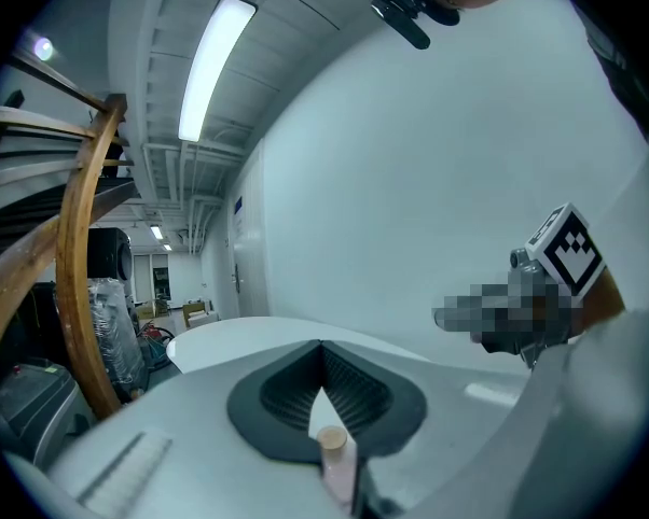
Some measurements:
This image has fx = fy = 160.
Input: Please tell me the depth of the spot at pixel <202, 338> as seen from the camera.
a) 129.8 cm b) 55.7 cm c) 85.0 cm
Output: b
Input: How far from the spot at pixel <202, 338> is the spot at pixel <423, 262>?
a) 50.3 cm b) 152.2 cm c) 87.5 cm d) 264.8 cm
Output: c
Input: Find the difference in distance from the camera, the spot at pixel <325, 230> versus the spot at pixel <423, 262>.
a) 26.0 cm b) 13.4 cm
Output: a
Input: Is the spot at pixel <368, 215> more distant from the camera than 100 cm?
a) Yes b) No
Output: b
